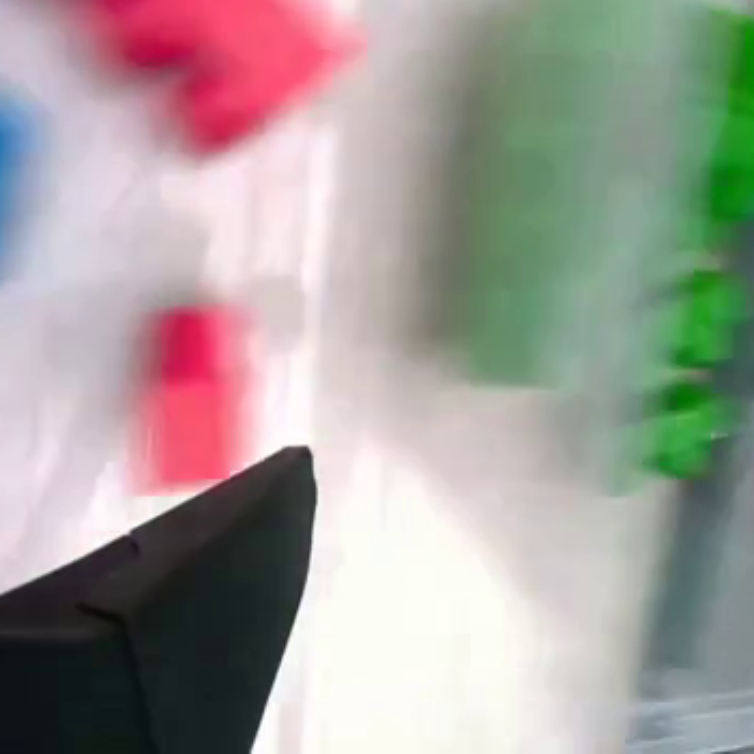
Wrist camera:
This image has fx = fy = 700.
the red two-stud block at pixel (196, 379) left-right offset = 9.6 cm to the left
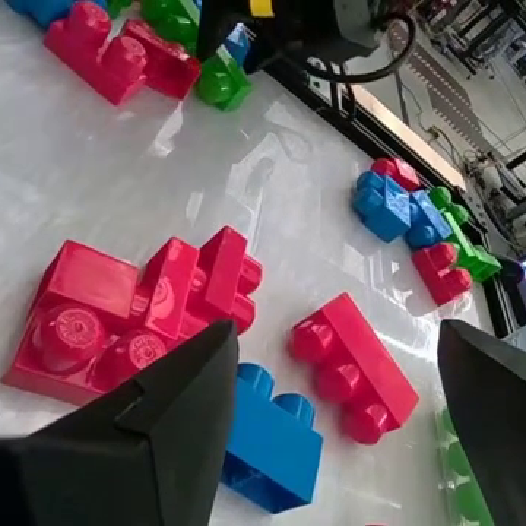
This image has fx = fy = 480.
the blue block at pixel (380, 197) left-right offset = 7.8 cm to the right
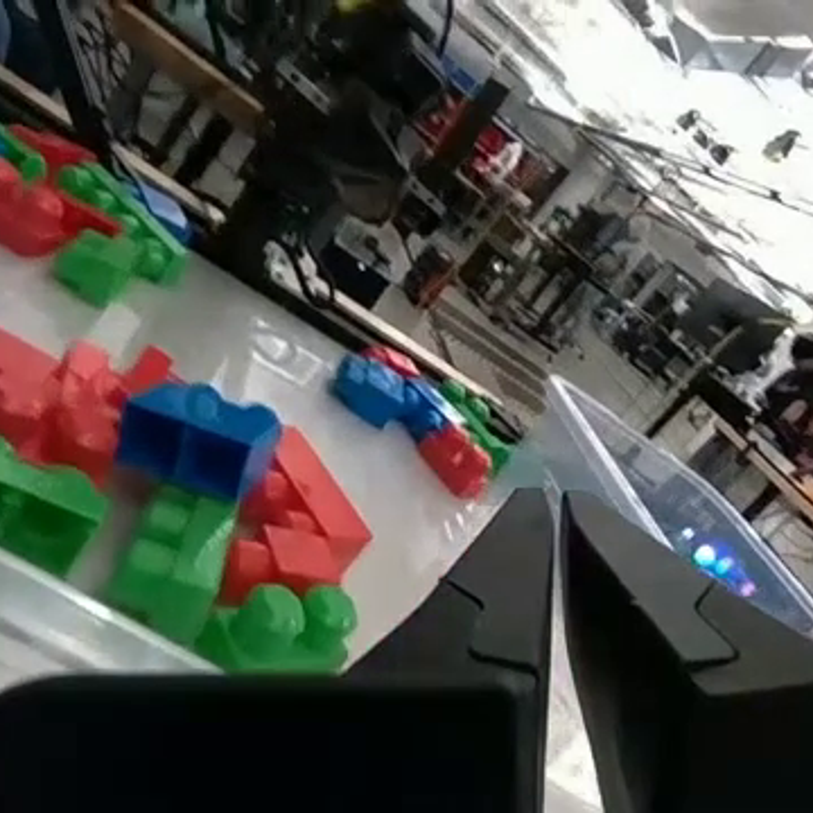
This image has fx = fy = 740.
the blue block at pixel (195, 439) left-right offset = 13.2 cm to the left
